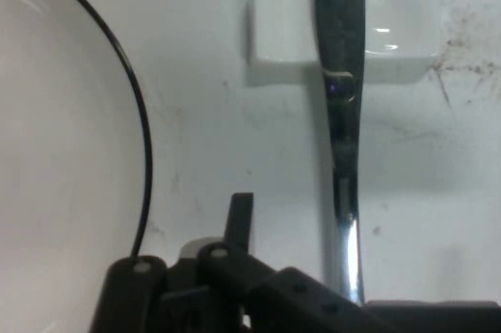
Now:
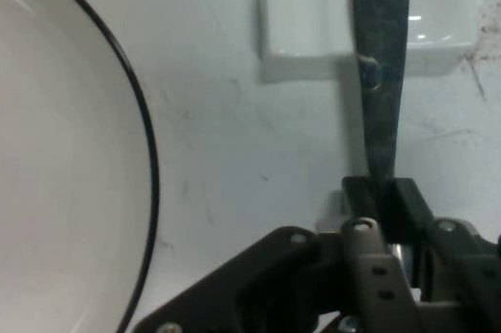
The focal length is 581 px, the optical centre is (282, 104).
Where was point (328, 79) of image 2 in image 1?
[307, 83]
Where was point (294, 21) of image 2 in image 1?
[278, 30]
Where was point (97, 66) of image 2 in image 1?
[100, 66]
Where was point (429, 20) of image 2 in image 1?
[398, 33]
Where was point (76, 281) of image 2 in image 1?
[74, 260]
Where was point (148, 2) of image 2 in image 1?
[148, 10]
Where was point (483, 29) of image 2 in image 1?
[449, 42]
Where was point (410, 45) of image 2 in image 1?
[381, 54]
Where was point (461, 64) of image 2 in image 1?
[428, 73]
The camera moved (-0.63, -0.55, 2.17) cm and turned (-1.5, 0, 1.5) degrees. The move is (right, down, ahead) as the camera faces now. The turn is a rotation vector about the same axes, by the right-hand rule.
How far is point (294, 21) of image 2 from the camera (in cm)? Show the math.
Same point in image 1: (278, 30)
Lens distortion: small
Corrected for the turn = (278, 30) rotated by (1.5, 0, -1.5) degrees = (276, 15)
Parallax in x = 276 - 294 = -18 px
Pixels from centre = 276 - 282 = -6 px
Depth = (focal length * move right - pixels from centre * move ahead) / parallax = (581 * (-0.63) - (-6) * 2.17) / (-18) = (-366.03 - (-13.02)) / (-18) = -353.01 / (-18) = 19.6 cm
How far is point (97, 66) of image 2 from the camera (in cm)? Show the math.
Same point in image 1: (100, 66)
Lens distortion: small
Corrected for the turn = (100, 66) rotated by (1.5, 0, -1.5) degrees = (99, 55)
Parallax in y = 55 - 66 = -11 px
Pixels from centre = 55 - 104 = -49 px
Depth = (focal length * move down - pixels from centre * move ahead) / parallax = (581 * (-0.55) - (-49) * 2.17) / (-11) = (-319.55 - (-106.33)) / (-11) = -213.22 / (-11) = 19.4 cm
